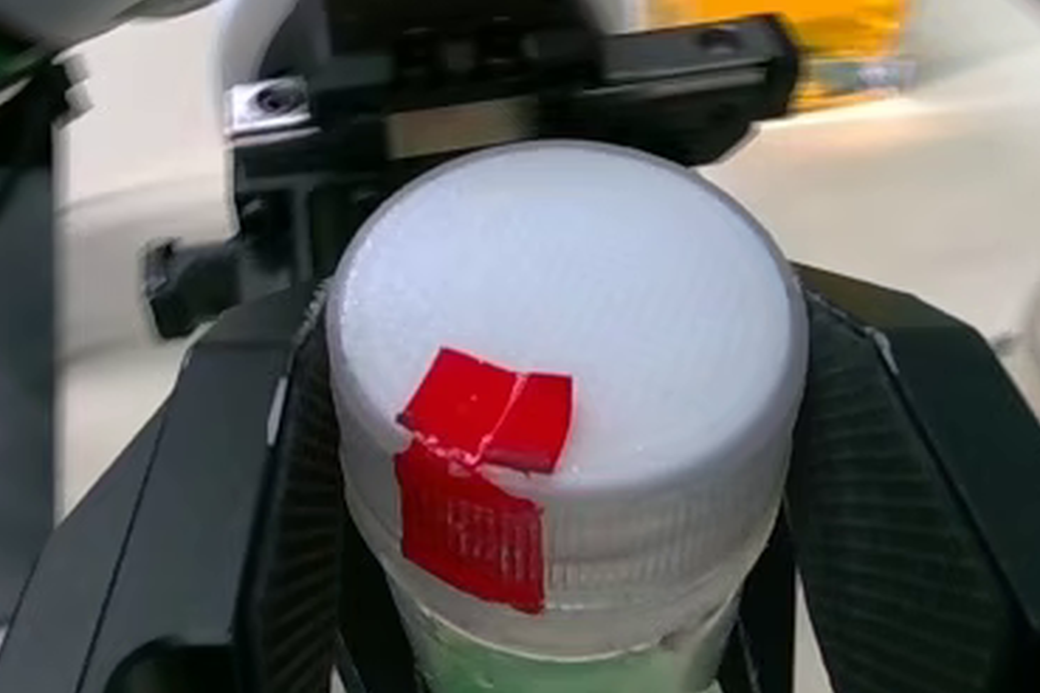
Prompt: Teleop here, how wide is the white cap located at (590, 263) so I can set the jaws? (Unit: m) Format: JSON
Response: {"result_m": 0.032}

